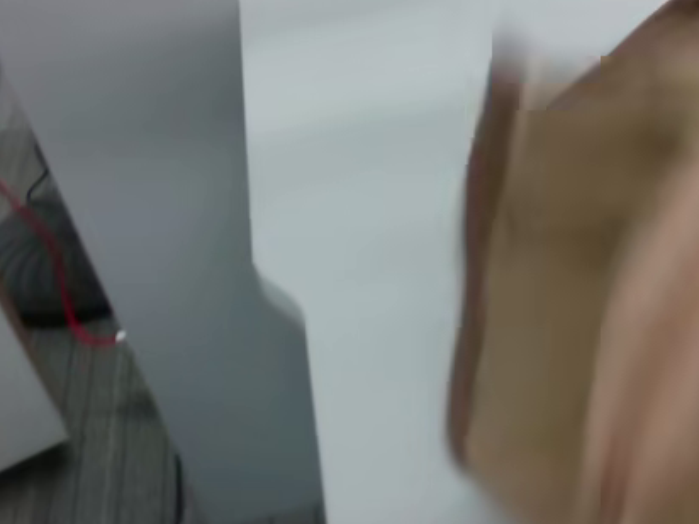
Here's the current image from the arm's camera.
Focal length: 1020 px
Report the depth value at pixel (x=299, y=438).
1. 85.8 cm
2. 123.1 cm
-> 2.
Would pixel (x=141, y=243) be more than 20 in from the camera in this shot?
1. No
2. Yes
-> 2.
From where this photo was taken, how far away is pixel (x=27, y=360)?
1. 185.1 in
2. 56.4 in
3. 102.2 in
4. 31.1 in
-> 2.
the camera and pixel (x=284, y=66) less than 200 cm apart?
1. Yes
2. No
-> 1.
